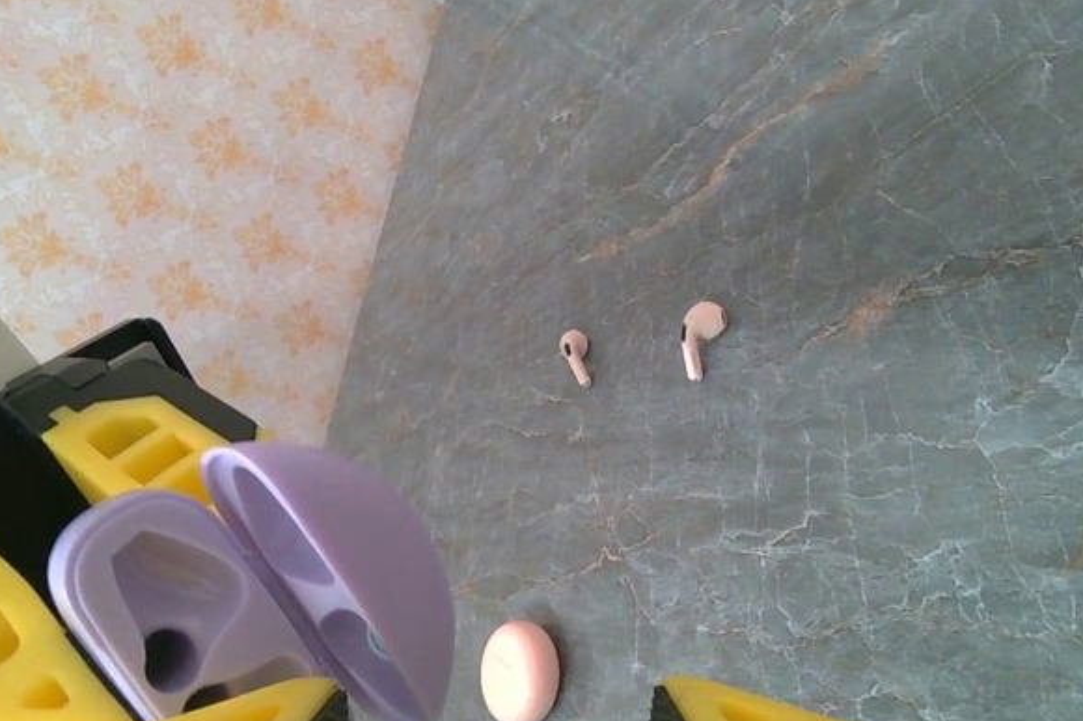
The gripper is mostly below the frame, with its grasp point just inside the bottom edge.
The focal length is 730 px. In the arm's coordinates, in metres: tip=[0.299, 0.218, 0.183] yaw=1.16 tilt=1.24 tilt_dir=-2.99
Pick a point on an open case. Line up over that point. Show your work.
Open case: pixel (174, 619)
Where the gripper would land: (498, 709)
Error right in the picture: about -0.016 m
Error up in the picture: about 0.010 m
Picture right, in the arm's axes = (cos(yaw), sin(yaw)) = (cos(1.16), sin(1.16)) = (0.399, 0.917)
Picture up, in the arm's axes = (-sin(yaw), cos(yaw)) = (-0.917, 0.399)
Move = error right * picture right + error up * picture up = -0.016 * (0.399, 0.917) + 0.010 * (-0.917, 0.399) = (-0.016, -0.011) m
Goal = tip + move = (0.299, 0.218) + (-0.016, -0.011) = (0.283, 0.207) m
Length of the move = sqrt((-0.016)^2 + (-0.011)^2) = 0.019 m
Lined up before moving (within 0.02 m)? 0.019 < 0.02, so yes
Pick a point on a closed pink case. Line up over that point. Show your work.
Closed pink case: pixel (520, 673)
Where the gripper would land: (498, 709)
Error right in the picture: about -0.205 m (measured parallel to the ground, though from here the point appears right of the landing spot)
Error up in the picture: about 0.044 m
Picture right, in the arm's axes = (cos(yaw), sin(yaw)) = (cos(1.16), sin(1.16)) = (0.399, 0.917)
Picture up, in the arm's axes = (-sin(yaw), cos(yaw)) = (-0.917, 0.399)
Move = error right * picture right + error up * picture up = -0.205 * (0.399, 0.917) + 0.044 * (-0.917, 0.399) = (-0.122, -0.170) m
Goal = tip + move = (0.299, 0.218) + (-0.122, -0.170) = (0.177, 0.048) m
Length of the move = sqrt((-0.122)^2 + (-0.170)^2) = 0.209 m
Lined up before moving (within 0.02 m)? 0.209 >= 0.02, so no
